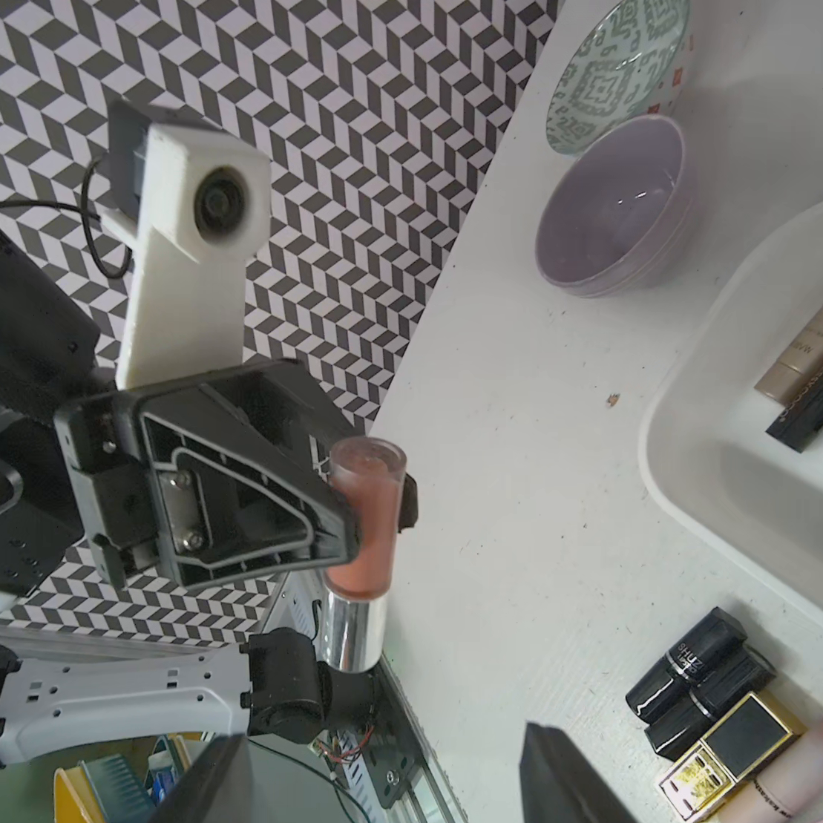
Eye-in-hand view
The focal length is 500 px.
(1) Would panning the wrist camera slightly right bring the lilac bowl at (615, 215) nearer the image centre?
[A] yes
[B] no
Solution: A
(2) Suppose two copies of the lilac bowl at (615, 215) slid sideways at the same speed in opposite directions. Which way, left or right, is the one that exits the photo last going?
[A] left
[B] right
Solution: A
